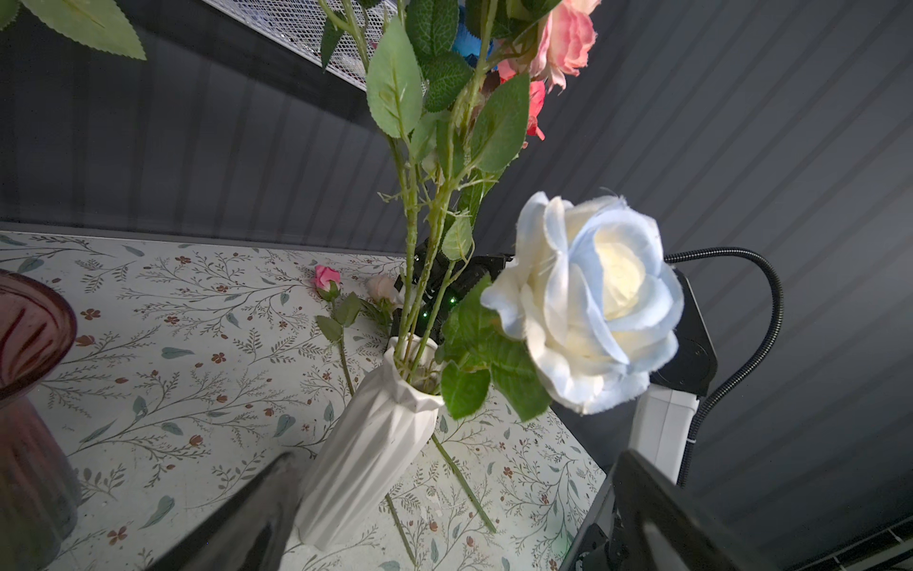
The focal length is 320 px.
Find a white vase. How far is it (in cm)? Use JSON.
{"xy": [385, 427], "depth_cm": 26.0}
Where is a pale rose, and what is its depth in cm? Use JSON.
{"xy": [585, 296], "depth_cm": 10.7}
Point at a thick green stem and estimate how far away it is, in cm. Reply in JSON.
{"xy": [492, 532], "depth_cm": 46.2}
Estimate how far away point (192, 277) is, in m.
0.502
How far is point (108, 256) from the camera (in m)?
0.451
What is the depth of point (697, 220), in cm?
63.5
